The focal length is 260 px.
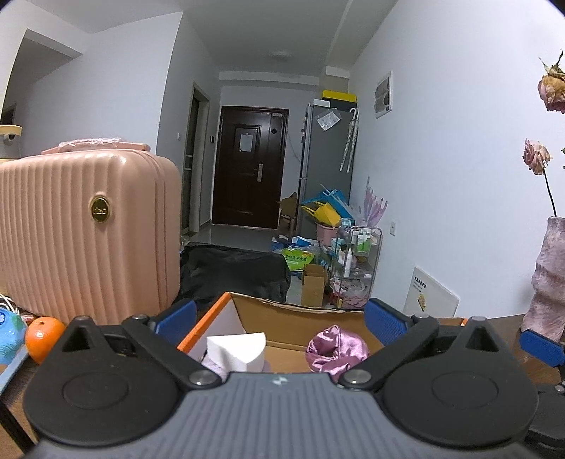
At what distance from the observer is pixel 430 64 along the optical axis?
1.06m

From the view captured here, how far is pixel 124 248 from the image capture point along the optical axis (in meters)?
0.23

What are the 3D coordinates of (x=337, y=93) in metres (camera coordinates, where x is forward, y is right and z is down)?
(2.641, 0.631, -1.616)

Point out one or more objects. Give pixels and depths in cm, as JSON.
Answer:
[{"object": "crumpled shiny pink satin cloth", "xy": [334, 349], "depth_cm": 27.4}, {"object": "white wedge-shaped foam block", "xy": [236, 349], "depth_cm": 16.5}, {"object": "ribbed pink suitcase", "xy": [88, 233], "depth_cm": 21.9}]

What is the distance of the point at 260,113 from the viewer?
4134 millimetres

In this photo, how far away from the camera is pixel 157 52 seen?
1939 mm

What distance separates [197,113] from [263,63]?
1241 millimetres

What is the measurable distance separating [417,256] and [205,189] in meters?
3.34

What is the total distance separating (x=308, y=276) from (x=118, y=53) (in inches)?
116.34

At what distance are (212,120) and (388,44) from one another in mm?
2955

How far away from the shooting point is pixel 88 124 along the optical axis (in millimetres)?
2052

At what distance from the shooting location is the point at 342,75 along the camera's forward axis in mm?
2965

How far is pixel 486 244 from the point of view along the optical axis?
0.75m

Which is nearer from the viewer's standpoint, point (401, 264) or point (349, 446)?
point (349, 446)

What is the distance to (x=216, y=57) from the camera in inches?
123.56

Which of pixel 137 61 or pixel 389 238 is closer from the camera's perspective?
pixel 389 238

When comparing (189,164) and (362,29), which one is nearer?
(362,29)

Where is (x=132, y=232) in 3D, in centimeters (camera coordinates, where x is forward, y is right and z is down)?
(22.9, -14.5, -0.3)
